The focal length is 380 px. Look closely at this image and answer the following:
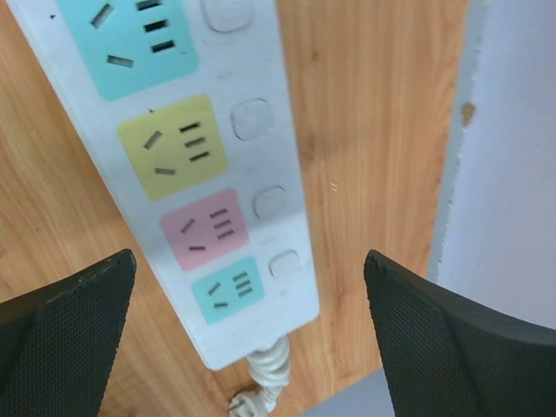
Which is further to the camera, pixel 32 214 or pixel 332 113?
pixel 332 113

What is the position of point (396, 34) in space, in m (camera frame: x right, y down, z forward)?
(0.062, -0.091, 0.199)

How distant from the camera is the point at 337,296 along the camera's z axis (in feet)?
0.989

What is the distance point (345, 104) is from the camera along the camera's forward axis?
0.207m

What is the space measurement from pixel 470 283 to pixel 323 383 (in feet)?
0.541

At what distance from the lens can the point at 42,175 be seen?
15.4 cm

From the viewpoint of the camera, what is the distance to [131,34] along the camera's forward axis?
0.383ft

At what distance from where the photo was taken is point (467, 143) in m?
0.280

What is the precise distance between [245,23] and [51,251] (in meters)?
0.134

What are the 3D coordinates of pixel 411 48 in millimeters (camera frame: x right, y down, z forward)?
(73, -87, 208)

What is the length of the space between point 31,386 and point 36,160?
0.331 feet

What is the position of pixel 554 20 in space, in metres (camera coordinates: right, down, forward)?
(0.144, -0.098, 0.201)

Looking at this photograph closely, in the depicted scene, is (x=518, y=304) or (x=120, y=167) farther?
(x=518, y=304)

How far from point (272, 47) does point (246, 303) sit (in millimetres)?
131

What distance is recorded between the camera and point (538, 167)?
9.53 inches

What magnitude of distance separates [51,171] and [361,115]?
159mm

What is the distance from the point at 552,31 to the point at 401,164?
0.340 ft

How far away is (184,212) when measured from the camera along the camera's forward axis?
16.0cm

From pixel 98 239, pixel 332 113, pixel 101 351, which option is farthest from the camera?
pixel 332 113

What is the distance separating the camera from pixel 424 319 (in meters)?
0.095

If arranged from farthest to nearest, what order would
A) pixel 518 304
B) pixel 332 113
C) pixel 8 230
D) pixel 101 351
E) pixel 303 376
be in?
pixel 303 376 → pixel 518 304 → pixel 332 113 → pixel 8 230 → pixel 101 351

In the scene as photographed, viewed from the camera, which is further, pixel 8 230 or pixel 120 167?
pixel 8 230

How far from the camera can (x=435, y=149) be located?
0.261m
